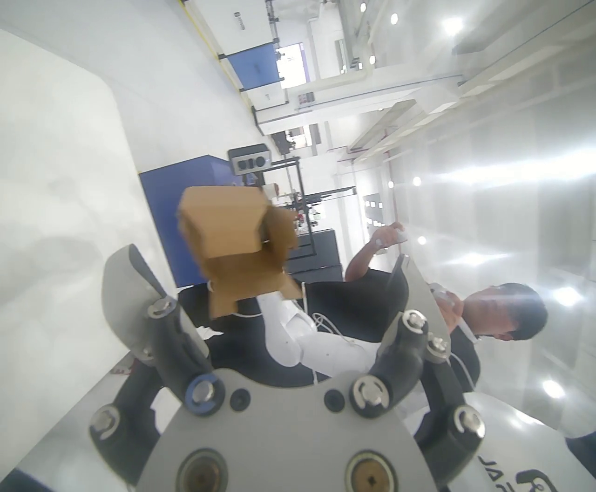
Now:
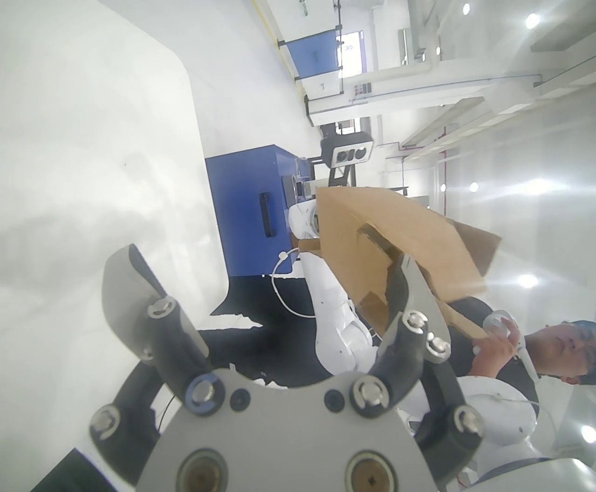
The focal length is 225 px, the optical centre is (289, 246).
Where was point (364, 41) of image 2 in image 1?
[304, 52]
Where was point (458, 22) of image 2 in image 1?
[388, 32]
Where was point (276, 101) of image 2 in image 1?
[223, 113]
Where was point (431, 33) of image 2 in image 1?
[363, 43]
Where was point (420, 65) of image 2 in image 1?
[356, 74]
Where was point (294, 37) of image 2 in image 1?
[234, 50]
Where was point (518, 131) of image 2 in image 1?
[448, 127]
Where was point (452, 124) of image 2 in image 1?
[391, 126]
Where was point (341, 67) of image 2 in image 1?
[283, 78]
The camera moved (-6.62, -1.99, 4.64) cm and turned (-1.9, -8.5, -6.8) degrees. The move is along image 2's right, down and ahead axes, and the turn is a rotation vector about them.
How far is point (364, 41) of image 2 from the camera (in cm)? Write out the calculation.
In image 1: (304, 52)
Lens distortion: too large to triangulate
Depth: about 496.8 cm
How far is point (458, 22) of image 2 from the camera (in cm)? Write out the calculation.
In image 1: (388, 32)
Lens distortion: too large to triangulate
Depth: about 406.9 cm
